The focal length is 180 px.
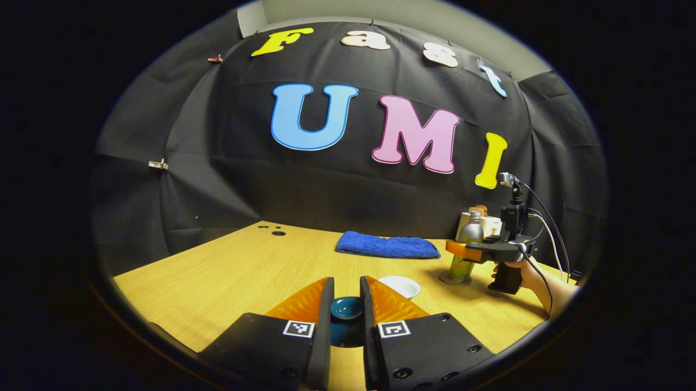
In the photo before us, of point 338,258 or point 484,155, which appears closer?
point 338,258

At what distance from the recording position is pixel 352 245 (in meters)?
0.547

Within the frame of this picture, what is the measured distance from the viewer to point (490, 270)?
0.390m

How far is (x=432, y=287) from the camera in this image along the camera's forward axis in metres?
0.323

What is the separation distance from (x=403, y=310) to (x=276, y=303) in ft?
0.776

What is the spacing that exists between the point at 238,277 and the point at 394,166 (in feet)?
2.148

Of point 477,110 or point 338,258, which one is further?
point 477,110

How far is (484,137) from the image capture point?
2.131ft

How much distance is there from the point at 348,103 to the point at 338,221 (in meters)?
0.542

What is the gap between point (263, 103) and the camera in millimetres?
534

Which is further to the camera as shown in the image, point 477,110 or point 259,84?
point 477,110

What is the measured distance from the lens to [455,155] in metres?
0.671

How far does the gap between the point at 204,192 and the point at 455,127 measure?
3.741ft

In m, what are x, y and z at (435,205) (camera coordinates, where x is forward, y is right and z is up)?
(0.719, 0.369, -0.029)

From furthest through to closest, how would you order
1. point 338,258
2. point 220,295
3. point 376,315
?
point 338,258 > point 220,295 > point 376,315

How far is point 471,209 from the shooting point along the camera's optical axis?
2.263ft

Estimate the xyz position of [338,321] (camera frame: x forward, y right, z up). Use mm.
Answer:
(88, -9, -91)

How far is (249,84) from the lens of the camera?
49.3 cm

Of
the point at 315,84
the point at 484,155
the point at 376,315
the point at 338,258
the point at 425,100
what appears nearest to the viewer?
the point at 376,315

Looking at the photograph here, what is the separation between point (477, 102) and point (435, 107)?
32.0 cm

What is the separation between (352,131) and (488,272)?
0.740m

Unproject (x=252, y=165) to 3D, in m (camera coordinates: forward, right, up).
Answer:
(0.613, -0.398, 0.152)

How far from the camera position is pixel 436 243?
0.704m
